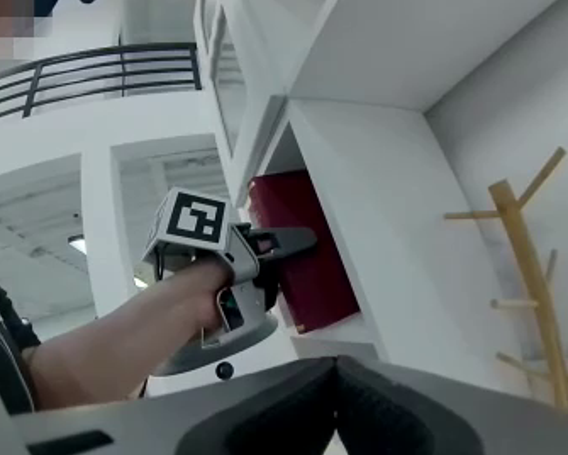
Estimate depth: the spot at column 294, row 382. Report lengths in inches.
~3.3in.
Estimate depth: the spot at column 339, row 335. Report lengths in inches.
~10.4in.
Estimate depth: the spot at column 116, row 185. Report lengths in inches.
~63.4in.
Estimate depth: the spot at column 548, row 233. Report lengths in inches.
~8.0in.
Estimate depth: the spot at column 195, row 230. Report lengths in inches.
~10.0in.
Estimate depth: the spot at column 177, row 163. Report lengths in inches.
~91.6in.
